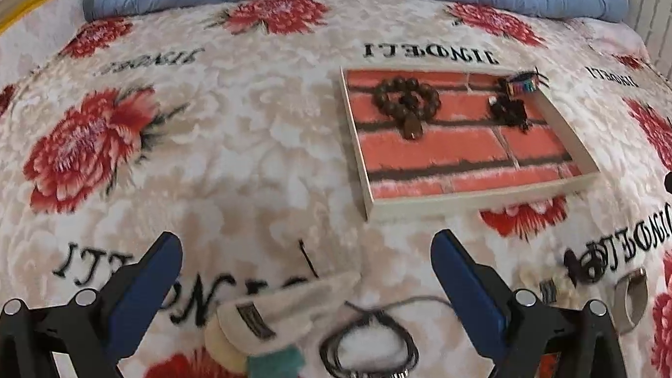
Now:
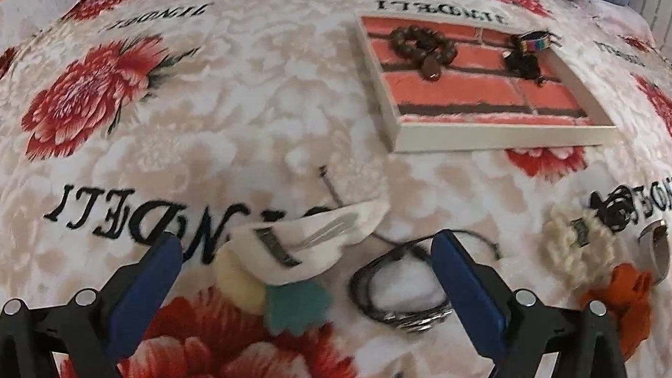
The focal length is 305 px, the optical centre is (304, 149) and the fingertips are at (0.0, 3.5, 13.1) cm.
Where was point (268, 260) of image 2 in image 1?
[249, 334]
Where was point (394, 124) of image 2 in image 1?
[369, 198]
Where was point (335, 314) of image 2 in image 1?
[307, 373]
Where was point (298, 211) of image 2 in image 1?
[279, 282]
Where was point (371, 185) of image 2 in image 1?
[345, 256]
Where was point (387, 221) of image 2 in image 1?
[358, 291]
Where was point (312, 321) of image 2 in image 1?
out of view
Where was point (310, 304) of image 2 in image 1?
[285, 366]
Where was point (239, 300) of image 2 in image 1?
[226, 363]
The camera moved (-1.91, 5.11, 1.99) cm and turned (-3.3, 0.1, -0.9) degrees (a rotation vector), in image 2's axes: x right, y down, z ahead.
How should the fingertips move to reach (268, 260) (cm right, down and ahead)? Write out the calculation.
Same point in image 1: (249, 334)
Lens distortion: too large to triangulate
Depth ≈ 15.9 cm
Right of the camera ≈ -2.0 cm
Down from the camera ≈ 6.1 cm
From the fingertips = (right, down, depth) - fingertips = (-2.0, 6.1, 15.9) - (0.0, 3.5, 13.1) = (-2.0, 2.6, 2.8) cm
If I closed now, would that point be between the fingertips? no
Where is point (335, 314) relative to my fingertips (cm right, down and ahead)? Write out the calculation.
Same point in image 1: (307, 373)
Lens distortion: too large to triangulate
Depth ≈ 16.9 cm
Right of the camera ≈ 1.9 cm
Down from the camera ≈ 10.3 cm
From the fingertips = (right, down, depth) - fingertips = (1.9, 10.3, 16.9) - (0.0, 3.5, 13.1) = (1.9, 6.8, 3.8) cm
If I closed now, would that point be between the fingertips? no
